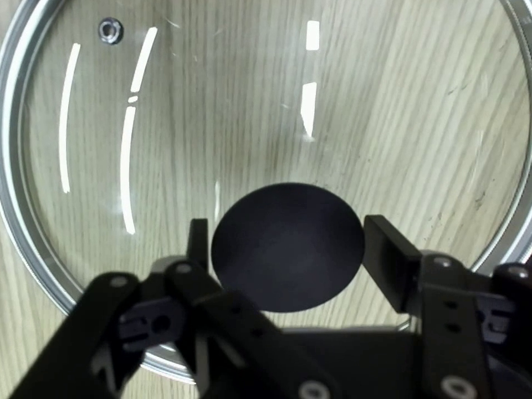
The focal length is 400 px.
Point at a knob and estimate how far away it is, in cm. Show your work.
Position in the image: (288, 249)
Endpoints: (230, 208), (348, 285)
Apparent span = sqrt((348 - 230)**2 + (285 - 208)**2) = 141 px
Physical span ~ 5.5 cm
Depth = focal length * physical span / apparent span = 400 * 5.5 / 141 = 15.6 cm
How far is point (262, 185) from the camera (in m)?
0.214
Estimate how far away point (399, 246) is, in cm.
13.4
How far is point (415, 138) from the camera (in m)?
0.201
